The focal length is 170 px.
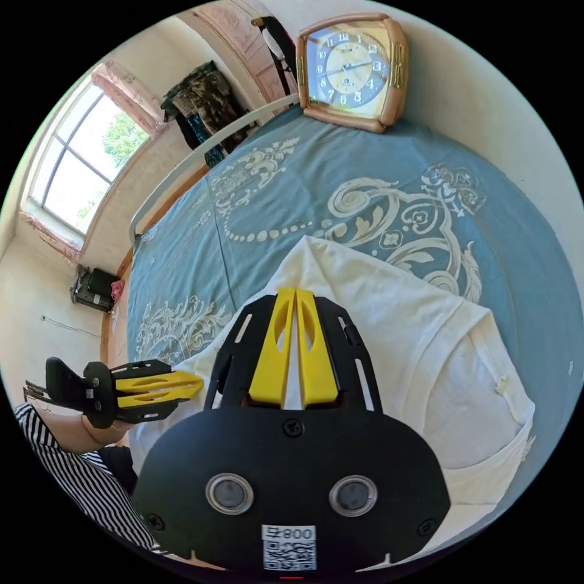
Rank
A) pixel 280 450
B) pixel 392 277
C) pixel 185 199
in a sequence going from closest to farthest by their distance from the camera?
1. pixel 280 450
2. pixel 392 277
3. pixel 185 199

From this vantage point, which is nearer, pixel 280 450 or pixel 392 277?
pixel 280 450

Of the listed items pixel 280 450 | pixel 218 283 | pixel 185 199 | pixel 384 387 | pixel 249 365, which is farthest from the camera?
pixel 185 199

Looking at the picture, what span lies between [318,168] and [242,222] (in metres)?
0.17

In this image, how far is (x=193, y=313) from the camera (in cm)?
26.1

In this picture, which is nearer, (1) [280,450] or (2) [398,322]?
(1) [280,450]

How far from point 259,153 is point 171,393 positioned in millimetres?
573

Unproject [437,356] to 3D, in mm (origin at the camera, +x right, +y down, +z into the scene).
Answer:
(132, 52, 116)

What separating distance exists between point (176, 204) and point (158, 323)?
44.6 cm

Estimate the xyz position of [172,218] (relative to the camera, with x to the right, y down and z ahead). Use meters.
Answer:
(-0.395, -0.265, 0.452)

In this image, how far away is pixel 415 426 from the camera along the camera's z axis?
0.11 meters

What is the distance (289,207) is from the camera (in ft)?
0.83

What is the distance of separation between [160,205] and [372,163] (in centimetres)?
323.2

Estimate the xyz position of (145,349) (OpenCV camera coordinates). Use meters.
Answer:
(-0.337, 0.118, 0.300)

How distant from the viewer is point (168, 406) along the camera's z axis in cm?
16.0

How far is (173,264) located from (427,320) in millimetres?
469

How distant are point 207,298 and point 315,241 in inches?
7.34

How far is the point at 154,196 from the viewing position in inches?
17.11

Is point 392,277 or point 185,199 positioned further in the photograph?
point 185,199

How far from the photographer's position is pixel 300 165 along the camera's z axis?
0.926 ft

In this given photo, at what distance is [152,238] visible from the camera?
0.48m

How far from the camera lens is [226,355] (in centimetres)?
7.3

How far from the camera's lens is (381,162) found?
8.44 inches
